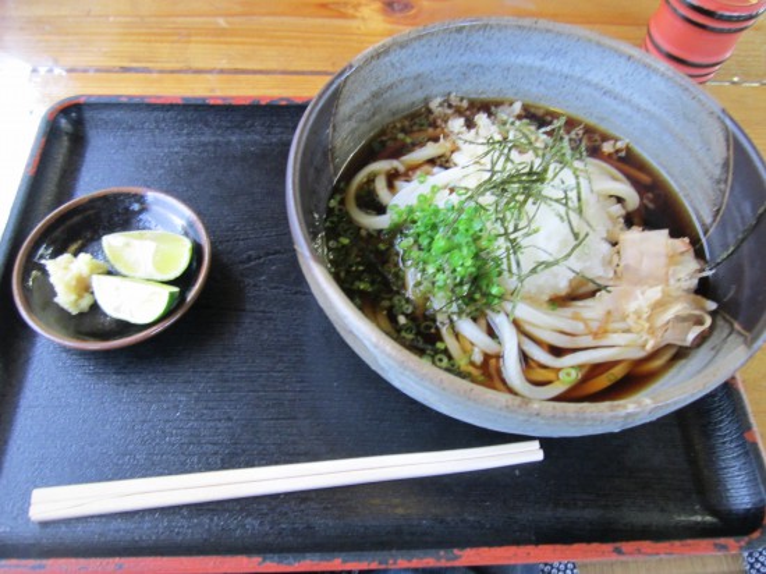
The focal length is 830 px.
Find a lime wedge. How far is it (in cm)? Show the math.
Pixel: (148, 254)
Edge pixels: (103, 250), (190, 258)
Span in pixels = √((190 - 103)² + (258 - 250)²) = 87 px
Physical span ≈ 3.6 cm
Distance from the camera = focal length × physical span / span in pixels = 830 × 3.6 / 87 = 34.3 cm
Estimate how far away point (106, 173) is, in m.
0.385
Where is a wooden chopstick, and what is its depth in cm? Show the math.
Pixel: (263, 482)
Edge pixels: (29, 507), (539, 453)
Span in pixels = √((539 - 29)² + (507 - 453)²) = 513 px
Physical span ≈ 19.0 cm
Distance from the camera = focal length × physical span / span in pixels = 830 × 19.0 / 513 = 30.7 cm
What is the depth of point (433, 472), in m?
0.310
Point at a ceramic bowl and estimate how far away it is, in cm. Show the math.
Pixel: (87, 238)
Edge pixels: (20, 311), (194, 213)
Span in pixels = √((194 - 20)² + (311 - 213)²) = 200 px
Physical span ≈ 8.5 cm
Distance from the camera = focal length × physical span / span in pixels = 830 × 8.5 / 200 = 35.3 cm
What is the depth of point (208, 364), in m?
0.335
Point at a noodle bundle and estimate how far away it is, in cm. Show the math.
Pixel: (513, 251)
Edge pixels: (351, 181), (705, 332)
Span in pixels = √((705 - 351)² + (332 - 181)²) = 385 px
Physical span ≈ 15.4 cm
Distance from the camera = focal length × physical span / span in pixels = 830 × 15.4 / 385 = 33.2 cm
